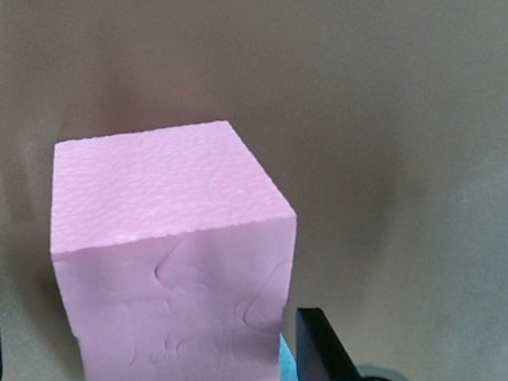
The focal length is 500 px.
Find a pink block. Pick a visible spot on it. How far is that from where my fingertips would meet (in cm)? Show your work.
Where the fingertips would meet: pixel (148, 318), depth ~ 16.4 cm
Pink block: pixel (174, 230), depth ~ 11.8 cm
Ahead = object depth - fingertip depth = 11.8 - 16.4 = -4.6 cm
Right of the fingertips ~ 0.9 cm
Down from the fingertips ~ -3.8 cm
Straight-line distance = sqrt(ahead**2 + right**2 + down**2) = sqrt((-4.6)**2 + 0.9**2 + (-3.8)**2) = 6.0 cm
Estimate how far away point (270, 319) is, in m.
0.135
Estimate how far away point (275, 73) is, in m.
0.170
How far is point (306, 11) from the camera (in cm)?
16.3
